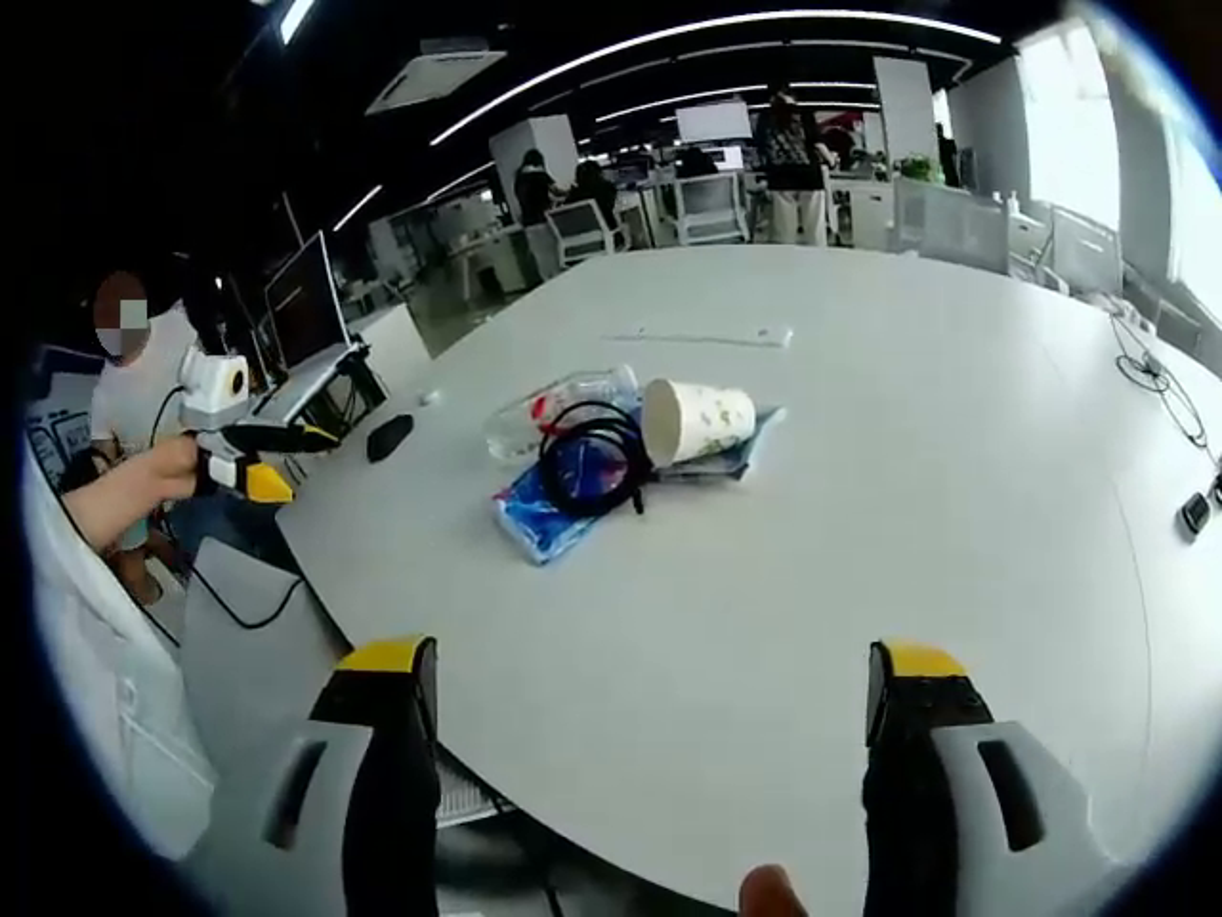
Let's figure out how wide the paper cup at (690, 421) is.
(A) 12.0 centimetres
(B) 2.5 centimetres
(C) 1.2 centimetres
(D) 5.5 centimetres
D

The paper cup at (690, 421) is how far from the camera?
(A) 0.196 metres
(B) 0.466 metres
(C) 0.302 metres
C

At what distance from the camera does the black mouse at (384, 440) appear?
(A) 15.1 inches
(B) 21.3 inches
B

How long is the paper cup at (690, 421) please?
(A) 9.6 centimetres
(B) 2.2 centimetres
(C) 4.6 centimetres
A

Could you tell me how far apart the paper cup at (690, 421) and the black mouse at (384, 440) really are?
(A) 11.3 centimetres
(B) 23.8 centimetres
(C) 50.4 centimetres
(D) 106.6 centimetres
C

